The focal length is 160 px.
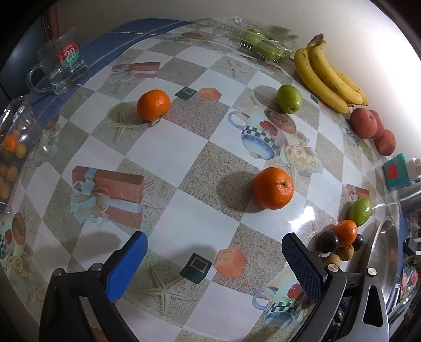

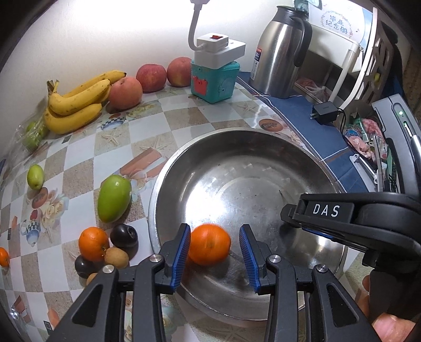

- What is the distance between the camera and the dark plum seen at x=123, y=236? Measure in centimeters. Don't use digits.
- thirteen centimetres
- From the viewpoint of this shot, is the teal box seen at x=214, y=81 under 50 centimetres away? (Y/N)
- Y
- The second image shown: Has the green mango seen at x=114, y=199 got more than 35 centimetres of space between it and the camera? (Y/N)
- N
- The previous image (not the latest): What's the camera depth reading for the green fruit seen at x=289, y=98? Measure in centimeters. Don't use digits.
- eighteen centimetres
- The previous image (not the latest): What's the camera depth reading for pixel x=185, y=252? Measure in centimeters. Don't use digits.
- thirteen centimetres
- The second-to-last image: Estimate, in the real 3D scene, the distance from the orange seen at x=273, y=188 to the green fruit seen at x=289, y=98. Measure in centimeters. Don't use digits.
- fourteen centimetres
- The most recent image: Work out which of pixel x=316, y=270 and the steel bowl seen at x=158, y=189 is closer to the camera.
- pixel x=316, y=270
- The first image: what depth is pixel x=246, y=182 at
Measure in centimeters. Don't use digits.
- sixteen centimetres
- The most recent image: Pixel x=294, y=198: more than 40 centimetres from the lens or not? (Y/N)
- N
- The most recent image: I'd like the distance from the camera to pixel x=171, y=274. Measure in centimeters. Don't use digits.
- seven centimetres
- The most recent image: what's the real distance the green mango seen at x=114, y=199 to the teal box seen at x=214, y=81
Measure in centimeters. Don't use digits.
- twenty-six centimetres
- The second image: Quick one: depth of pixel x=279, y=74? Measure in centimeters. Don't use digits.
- thirty-two centimetres
